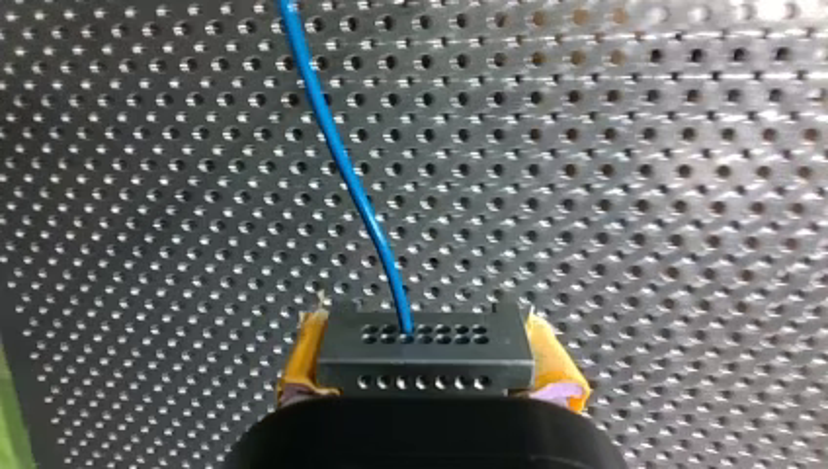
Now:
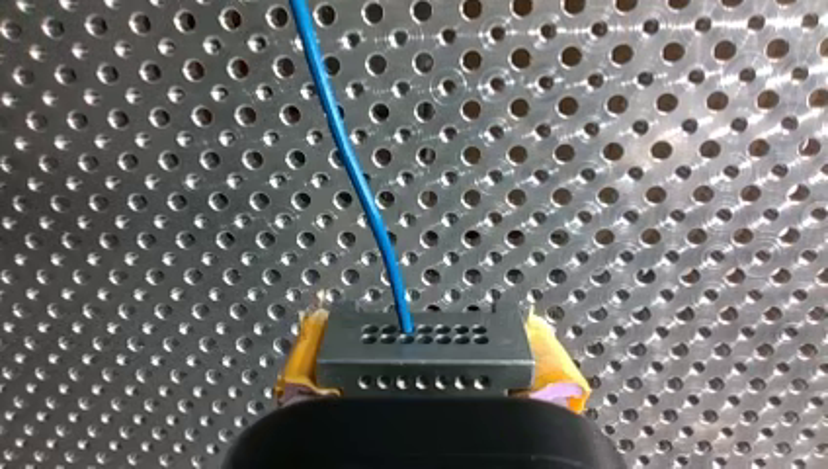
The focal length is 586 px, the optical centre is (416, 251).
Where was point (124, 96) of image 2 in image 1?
[261, 271]
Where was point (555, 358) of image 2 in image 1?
on the gripper
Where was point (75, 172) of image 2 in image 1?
[222, 314]
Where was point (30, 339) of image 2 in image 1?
[174, 418]
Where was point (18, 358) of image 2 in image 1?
[164, 431]
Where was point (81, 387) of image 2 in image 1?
[207, 455]
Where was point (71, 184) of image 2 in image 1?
[218, 321]
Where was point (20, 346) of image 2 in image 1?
[167, 423]
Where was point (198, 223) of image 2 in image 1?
hidden
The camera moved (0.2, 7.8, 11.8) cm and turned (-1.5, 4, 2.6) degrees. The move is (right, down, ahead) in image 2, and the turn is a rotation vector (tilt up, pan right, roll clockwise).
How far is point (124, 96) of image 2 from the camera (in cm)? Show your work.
Match in image 1: (261, 271)
Lens distortion: small
With the camera's turn undone = (261, 271) rotated by (1.5, -4, -2.6) degrees = (217, 264)
Disparity in y = 264 - 96 = 168 px
Pixels from centre = 264 - 251 = 13 px
Depth = (focal length · move down - pixels from centre · move ahead) / disparity = (586 · 7.8 - 13 · 11.8) / 168 = (4570.8 - 153.4) / 168 = 4417.4 / 168 = 26.3 cm
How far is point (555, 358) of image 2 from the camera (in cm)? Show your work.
Match in image 1: it moves with the camera, so can't triangulate
Depth ≈ 11.8 cm
